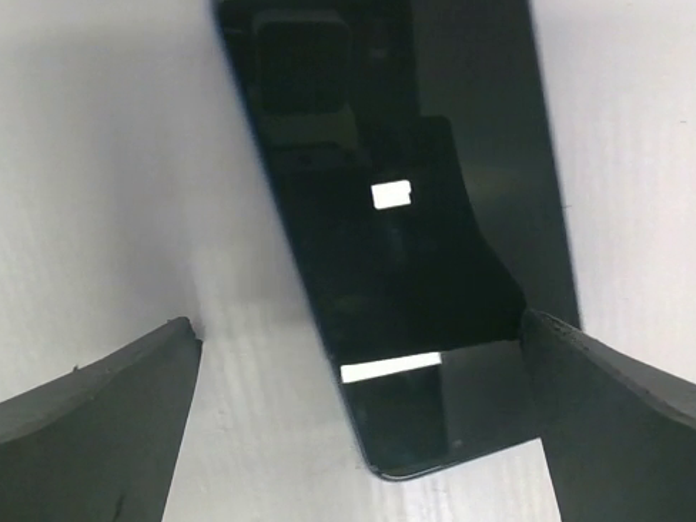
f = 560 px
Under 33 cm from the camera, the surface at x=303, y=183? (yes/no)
Yes
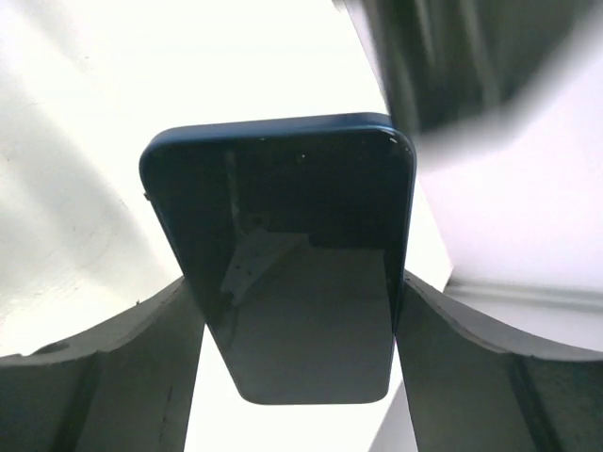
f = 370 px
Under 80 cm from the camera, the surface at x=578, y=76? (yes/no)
Yes
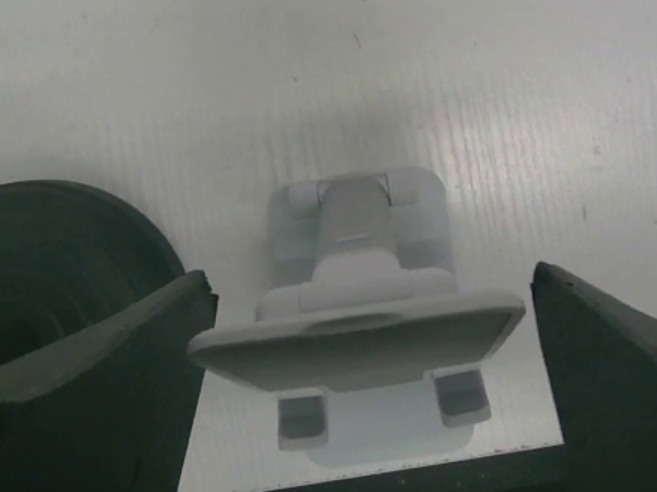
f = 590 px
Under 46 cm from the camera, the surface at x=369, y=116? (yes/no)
Yes
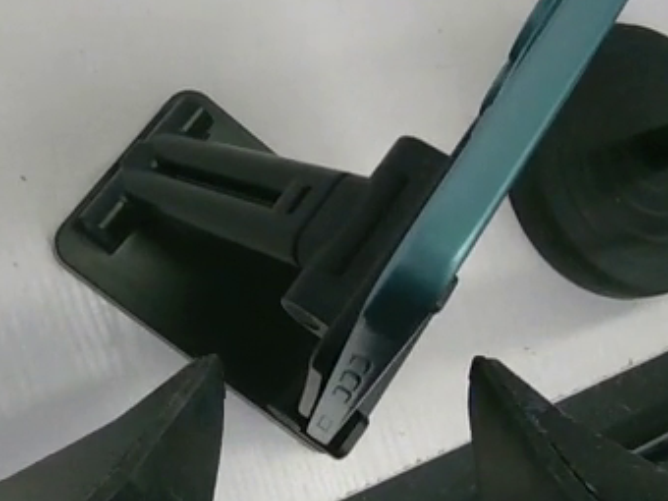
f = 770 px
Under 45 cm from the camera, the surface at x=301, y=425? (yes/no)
Yes
